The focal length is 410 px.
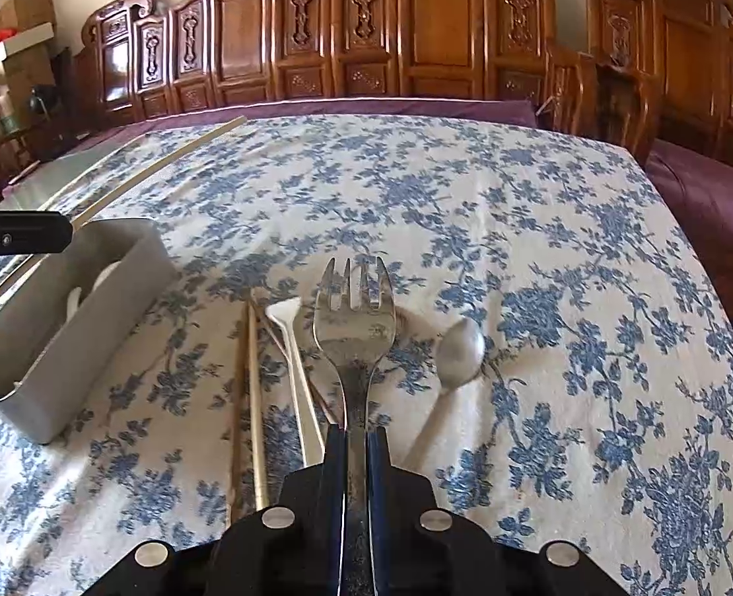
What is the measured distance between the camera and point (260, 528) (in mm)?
70

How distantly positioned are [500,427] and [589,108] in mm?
651

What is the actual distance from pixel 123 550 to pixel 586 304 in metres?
0.35

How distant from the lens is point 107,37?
4.351ft

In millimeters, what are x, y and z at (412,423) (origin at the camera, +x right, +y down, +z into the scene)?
(26, 70, 219)

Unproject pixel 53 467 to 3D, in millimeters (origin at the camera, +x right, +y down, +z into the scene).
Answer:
(-214, 109, 197)

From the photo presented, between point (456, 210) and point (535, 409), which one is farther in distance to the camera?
point (456, 210)

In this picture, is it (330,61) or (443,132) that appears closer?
(443,132)

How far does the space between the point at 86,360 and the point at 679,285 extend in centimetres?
49.9

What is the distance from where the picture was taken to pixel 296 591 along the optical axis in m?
0.06

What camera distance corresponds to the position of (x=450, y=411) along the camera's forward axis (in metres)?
0.22

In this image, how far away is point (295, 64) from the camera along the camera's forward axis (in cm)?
123.1

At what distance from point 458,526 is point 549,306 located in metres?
0.24

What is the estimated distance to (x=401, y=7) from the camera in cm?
105.0

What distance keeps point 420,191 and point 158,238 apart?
0.27 meters

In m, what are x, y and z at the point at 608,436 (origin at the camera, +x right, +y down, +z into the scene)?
(0.143, 0.077, 0.198)

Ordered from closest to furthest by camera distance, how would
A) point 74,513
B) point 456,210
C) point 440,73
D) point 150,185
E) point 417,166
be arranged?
point 74,513 < point 456,210 < point 417,166 < point 150,185 < point 440,73

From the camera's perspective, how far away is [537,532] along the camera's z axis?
0.537 feet

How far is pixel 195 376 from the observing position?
0.25 meters

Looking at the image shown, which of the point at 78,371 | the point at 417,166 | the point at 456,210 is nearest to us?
the point at 78,371

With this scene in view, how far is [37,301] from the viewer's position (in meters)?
0.29

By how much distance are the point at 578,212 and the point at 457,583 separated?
41.5cm

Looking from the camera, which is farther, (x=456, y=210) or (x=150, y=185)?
(x=150, y=185)
